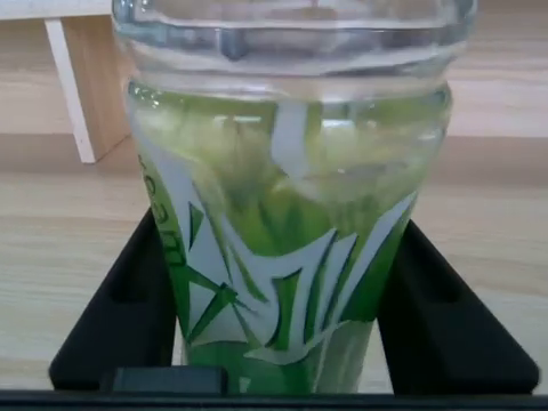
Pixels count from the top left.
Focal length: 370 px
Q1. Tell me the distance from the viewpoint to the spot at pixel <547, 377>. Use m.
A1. 0.218 meters

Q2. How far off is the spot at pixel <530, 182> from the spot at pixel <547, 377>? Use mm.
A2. 238 millimeters

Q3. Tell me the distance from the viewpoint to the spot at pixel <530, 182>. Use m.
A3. 0.395 meters

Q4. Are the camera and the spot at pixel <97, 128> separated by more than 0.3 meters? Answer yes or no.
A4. yes

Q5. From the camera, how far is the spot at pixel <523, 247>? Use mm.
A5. 313 millimeters

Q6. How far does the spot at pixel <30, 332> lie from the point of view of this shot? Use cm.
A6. 23.7 centimeters

